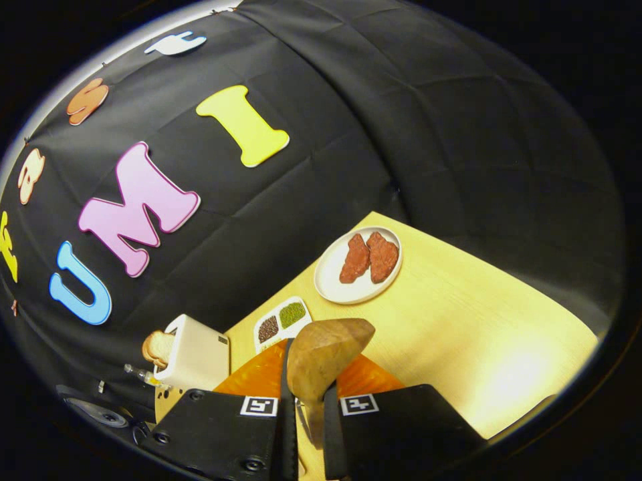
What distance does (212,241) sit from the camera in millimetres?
559

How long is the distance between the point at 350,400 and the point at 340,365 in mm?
19

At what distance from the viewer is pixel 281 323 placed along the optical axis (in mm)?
443

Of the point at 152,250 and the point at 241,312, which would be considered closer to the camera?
the point at 152,250

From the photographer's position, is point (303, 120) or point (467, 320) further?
point (303, 120)

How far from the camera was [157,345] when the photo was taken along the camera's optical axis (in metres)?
0.31

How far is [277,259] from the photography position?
2.195 feet

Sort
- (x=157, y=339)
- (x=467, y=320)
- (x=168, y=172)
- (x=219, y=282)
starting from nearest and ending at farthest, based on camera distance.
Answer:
(x=467, y=320)
(x=157, y=339)
(x=168, y=172)
(x=219, y=282)

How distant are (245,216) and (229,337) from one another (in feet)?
1.34

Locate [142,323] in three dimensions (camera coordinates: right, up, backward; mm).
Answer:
(-605, -323, -483)

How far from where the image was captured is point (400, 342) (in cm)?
29.1

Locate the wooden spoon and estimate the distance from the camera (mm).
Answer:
[326, 353], 72 mm

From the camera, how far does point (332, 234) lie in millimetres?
747

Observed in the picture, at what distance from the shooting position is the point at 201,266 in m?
0.56

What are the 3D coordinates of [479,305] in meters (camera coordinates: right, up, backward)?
(0.256, -0.113, -0.254)

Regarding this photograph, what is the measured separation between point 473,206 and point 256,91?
919 millimetres

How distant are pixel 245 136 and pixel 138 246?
0.48 meters

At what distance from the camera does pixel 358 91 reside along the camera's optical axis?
0.59 m
